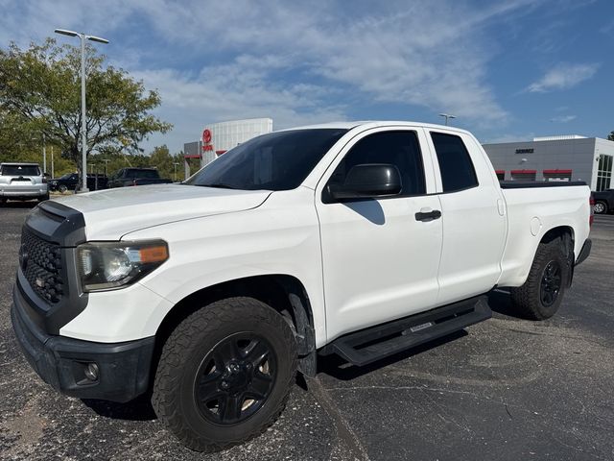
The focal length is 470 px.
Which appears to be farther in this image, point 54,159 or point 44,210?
point 54,159

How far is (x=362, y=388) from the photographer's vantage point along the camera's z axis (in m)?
3.38

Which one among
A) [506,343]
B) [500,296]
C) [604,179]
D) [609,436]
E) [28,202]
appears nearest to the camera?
[609,436]

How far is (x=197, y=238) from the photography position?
7.72 ft

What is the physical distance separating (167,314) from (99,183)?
29.3 meters

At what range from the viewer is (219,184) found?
135 inches

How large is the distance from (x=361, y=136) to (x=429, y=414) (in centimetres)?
192

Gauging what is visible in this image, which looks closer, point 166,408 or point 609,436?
point 166,408

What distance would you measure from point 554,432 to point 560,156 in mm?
45544

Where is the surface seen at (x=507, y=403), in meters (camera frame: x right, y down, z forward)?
(1.37, 1.18, 3.22)

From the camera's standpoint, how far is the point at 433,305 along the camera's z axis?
11.9 feet

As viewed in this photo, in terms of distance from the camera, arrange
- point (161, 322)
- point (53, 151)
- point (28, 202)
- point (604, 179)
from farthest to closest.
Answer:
1. point (53, 151)
2. point (604, 179)
3. point (28, 202)
4. point (161, 322)

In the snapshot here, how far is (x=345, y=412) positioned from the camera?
3.04 meters

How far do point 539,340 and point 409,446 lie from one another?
7.99ft

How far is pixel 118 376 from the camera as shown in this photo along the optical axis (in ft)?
7.25

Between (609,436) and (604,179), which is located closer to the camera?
(609,436)

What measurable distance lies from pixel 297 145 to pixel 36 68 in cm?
2267

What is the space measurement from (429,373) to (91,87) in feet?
76.3

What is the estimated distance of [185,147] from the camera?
48781 millimetres

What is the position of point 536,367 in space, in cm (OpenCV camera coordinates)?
(188, 112, 386)

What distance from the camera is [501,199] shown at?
413 centimetres

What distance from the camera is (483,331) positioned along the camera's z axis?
4.70 m

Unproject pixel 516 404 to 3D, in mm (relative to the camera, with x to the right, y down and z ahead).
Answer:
(1428, 1186, 3209)
